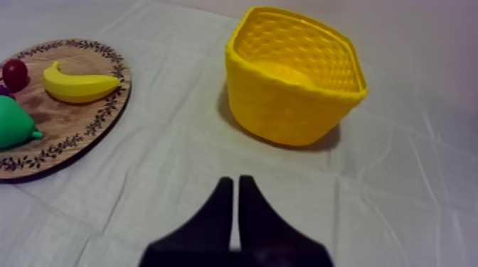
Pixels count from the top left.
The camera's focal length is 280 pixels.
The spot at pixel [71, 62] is 0 centimeters above the table.
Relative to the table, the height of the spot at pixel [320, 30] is 9 centimeters.
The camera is 26 centimeters above the table.
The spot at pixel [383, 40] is 7 centimeters above the table.
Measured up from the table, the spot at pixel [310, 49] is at 5 centimeters.
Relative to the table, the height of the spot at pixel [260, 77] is 10 centimeters.
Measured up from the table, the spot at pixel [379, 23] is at 10 centimeters.
